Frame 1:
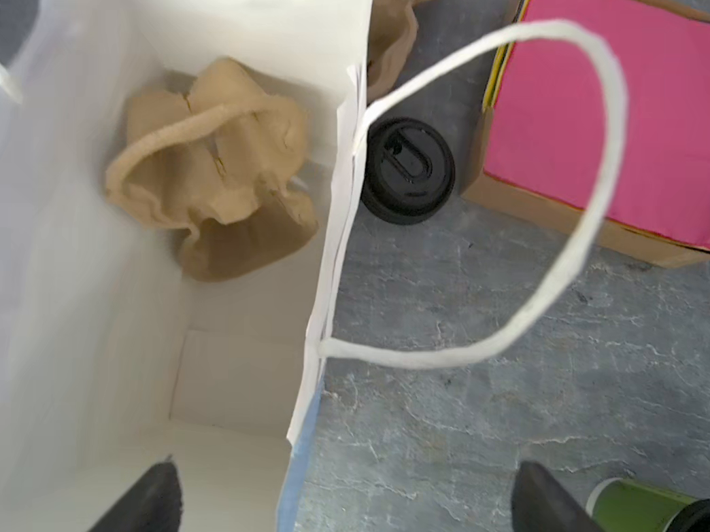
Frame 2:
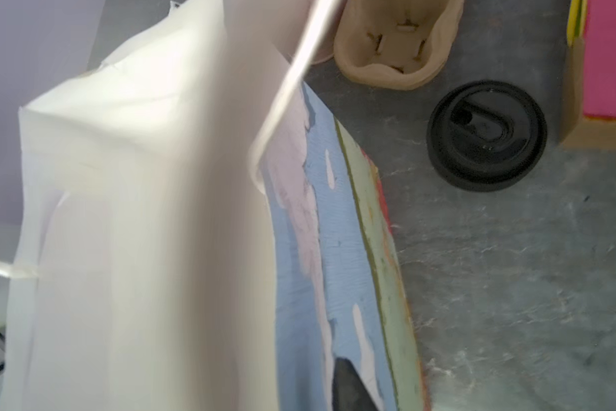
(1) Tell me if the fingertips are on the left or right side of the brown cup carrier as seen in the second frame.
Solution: left
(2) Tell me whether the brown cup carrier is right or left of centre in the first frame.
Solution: left
